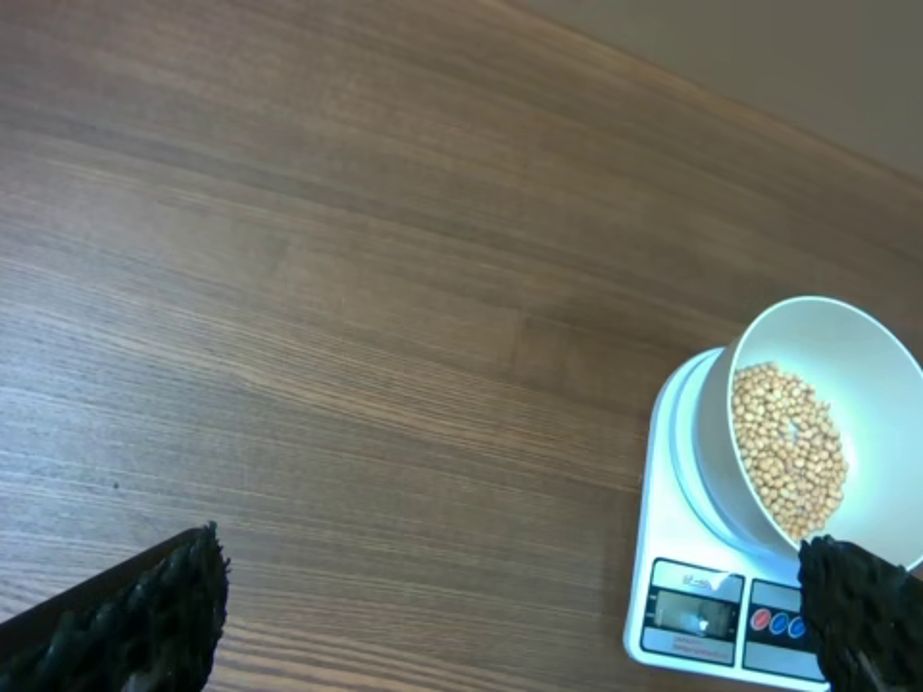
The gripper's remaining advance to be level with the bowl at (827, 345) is 306 mm.
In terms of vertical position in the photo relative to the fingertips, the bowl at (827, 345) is further up.
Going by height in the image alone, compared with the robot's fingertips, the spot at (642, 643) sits lower.
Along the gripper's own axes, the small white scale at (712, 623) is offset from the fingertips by 114 mm to the right, 252 mm down and 201 mm forward.
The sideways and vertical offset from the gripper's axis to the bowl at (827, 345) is 200 mm to the right and 110 mm down.
